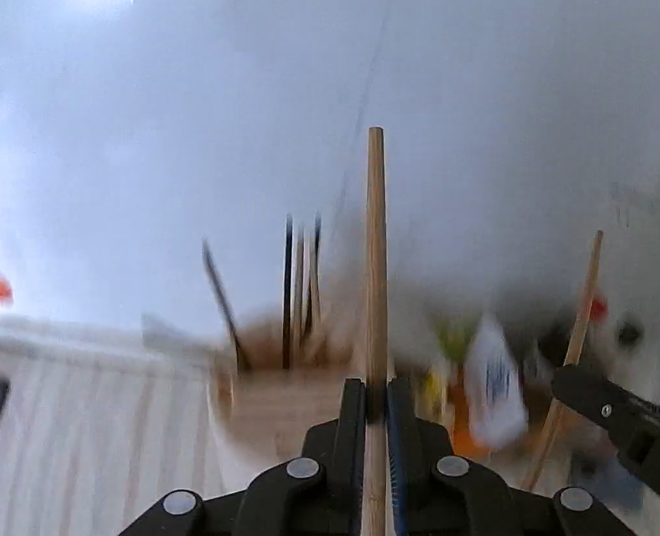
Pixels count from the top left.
Prompt: The spot at [108, 319] is further than the spot at [455, 26] by how much (centimeters)? Answer in JSON.
Response: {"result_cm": 20.7}

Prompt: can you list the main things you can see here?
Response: black gripper, wooden sticks, blurry holder, white bag

Prompt: what depth is the spot at [195, 402] at
(Unit: centimeters) Answer in JSON.
Response: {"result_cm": 46.5}

Prompt: By how much does the camera's distance to the spot at [91, 190] exceed its distance to the blurred wooden holder at [272, 396] (centimeters)? Answer in JSON.
Response: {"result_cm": 4.9}

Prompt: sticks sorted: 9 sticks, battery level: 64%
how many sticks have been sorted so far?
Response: 9 sticks have been sorted so far.

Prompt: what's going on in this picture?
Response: a black gripper is holding a thin piece of wood upright in front of a blurry background with a container and some clutter.

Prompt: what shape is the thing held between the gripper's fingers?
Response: long, thin and straight

Prompt: Please give distance of the blurred wooden holder at [272, 396] from the spot at [91, 190]. (Unit: centimeters) Answer in JSON.
Response: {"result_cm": 26.6}

